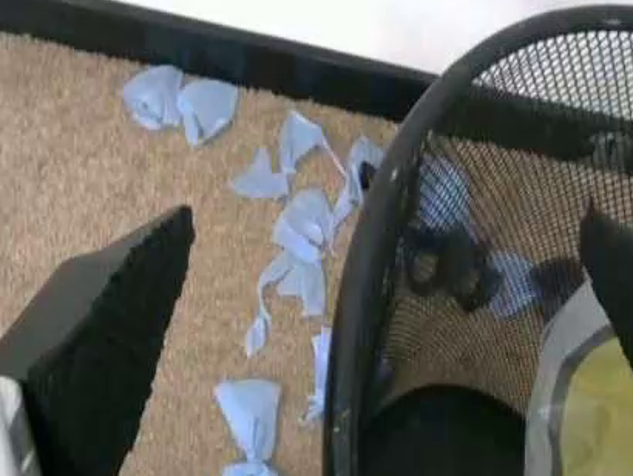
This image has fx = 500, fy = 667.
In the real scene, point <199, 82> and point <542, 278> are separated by 342 mm, point to point.
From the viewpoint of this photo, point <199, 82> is 480 mm away.
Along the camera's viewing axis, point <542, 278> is 434 mm out.
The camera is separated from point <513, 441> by 390 mm.
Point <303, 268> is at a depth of 422 mm.
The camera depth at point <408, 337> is 411 mm.
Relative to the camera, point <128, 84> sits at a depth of 478 mm.
